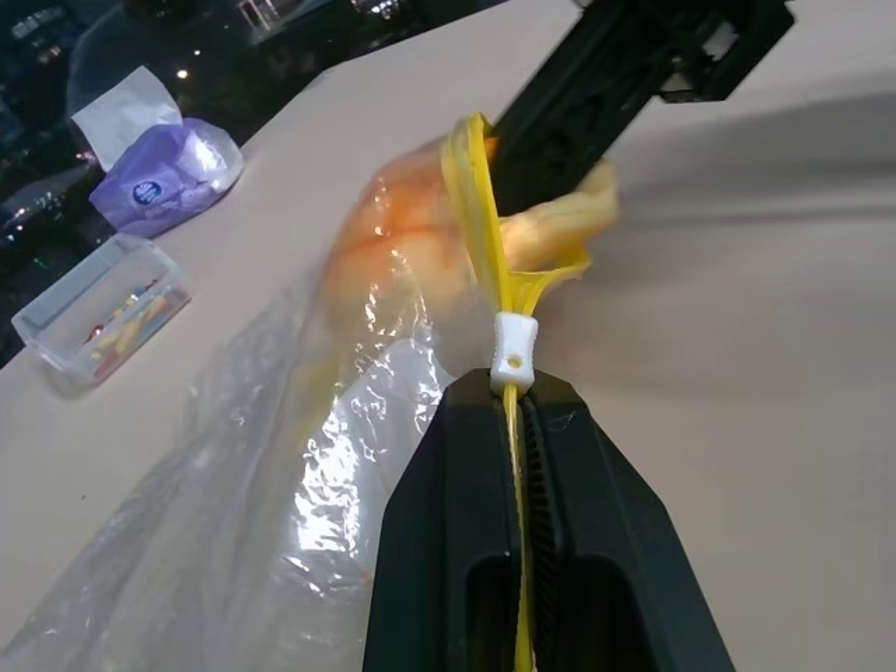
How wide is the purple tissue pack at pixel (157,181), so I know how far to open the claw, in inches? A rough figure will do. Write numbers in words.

Three inches.

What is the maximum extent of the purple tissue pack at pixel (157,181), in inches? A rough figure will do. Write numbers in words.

Five inches.

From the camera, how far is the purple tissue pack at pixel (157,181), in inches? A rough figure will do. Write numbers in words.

Nineteen inches.

